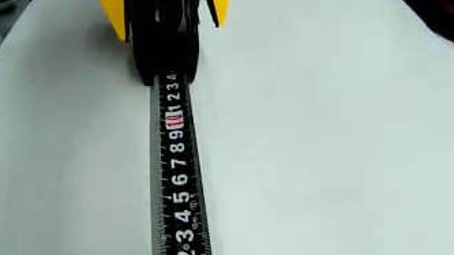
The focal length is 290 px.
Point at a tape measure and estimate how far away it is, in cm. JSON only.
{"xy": [183, 231], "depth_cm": 13.2}
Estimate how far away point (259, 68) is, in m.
0.21
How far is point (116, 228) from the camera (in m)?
0.14
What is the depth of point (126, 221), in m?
0.15
